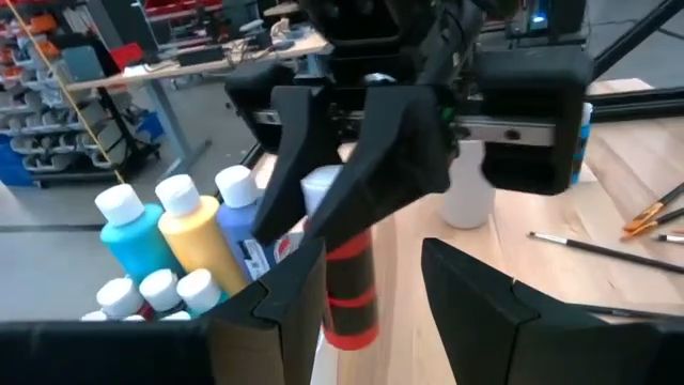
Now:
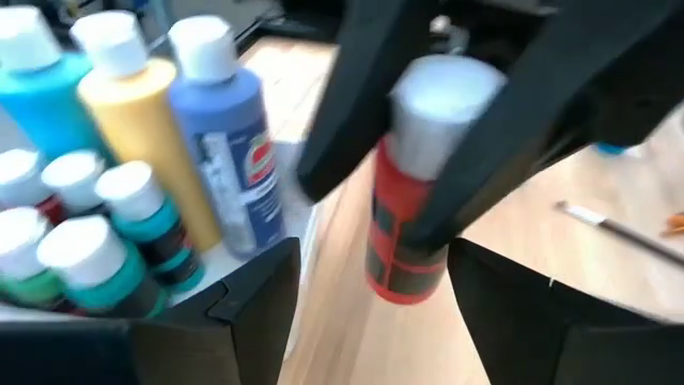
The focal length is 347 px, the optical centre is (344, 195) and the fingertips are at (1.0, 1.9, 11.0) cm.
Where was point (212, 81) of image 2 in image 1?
[243, 206]
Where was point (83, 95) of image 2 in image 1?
[161, 230]
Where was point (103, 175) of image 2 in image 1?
[179, 282]
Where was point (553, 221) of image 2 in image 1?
[528, 247]
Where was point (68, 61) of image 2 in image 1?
[148, 210]
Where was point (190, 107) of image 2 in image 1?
[232, 224]
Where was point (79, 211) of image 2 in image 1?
[164, 310]
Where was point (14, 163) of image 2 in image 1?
[117, 288]
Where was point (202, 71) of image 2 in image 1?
[237, 200]
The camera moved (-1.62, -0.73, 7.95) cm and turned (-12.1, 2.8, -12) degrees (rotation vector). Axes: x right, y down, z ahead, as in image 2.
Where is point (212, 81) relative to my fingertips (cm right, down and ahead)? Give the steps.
Match in image 1: (243, 206)
Lens distortion: small
Corrected for the turn = (243, 206) rotated by (12.1, -2.8, 12) degrees = (230, 108)
Parallax in y = 108 − 81 = 27 px
Pixels from centre = 108 − 195 = -87 px
Depth = (focal length × move down − pixels from centre × move ahead) ÷ parallax = (347 × (-0.73) − (-87) × 7.95) ÷ 27 = (-253.31 − (-691.65)) ÷ 27 = 438.34 ÷ 27 = 16.2 cm
Right of the camera = (x − centre x) × depth ÷ focal length = (212 − 344) × 16.2 ÷ 347 = -6.2 cm
Down from the camera = (y − centre y) × depth ÷ focal length = (81 − 195) × 16.2 ÷ 347 = -5.3 cm
From the fingertips = (right, down, depth) − fingertips = (-6.2, -5.3, 16.2) − (1.0, 1.9, 11.0) = (-7.2, -7.2, 5.2) cm
Between the fingers? no
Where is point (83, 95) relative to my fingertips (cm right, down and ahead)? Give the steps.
Match in image 1: (161, 230)
Lens distortion: small
Corrected for the turn = (161, 230) rotated by (12.1, -2.8, 12) degrees = (141, 115)
Parallax in x = 141 − 83 = 58 px
Pixels from centre = 141 − 344 = -203 px
Depth = (focal length × move right − pixels from centre × move ahead) ÷ parallax = (347 × (-1.62) − (-203) × 7.95) ÷ 58 = (-562.14 − (-1613.85)) ÷ 58 = 1051.71 ÷ 58 = 18.1 cm
Right of the camera ≈ -13.8 cm
Down from the camera ≈ -5.3 cm
From the fingertips = (right, down, depth) − fingertips = (-13.8, -5.3, 18.1) − (1.0, 1.9, 11.0) = (-14.8, -7.2, 7.1) cm
Between the fingers? no
